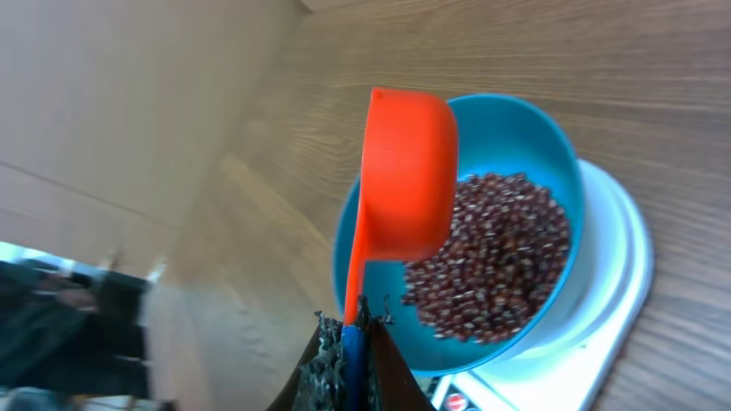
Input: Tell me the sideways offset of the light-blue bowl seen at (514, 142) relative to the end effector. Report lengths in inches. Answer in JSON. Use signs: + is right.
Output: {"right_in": 3.9}
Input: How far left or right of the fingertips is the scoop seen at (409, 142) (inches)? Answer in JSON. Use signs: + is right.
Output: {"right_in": 0.6}
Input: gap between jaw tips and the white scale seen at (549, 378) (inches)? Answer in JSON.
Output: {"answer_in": 6.8}
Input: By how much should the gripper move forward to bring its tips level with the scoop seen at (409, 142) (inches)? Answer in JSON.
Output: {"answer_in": 1.6}
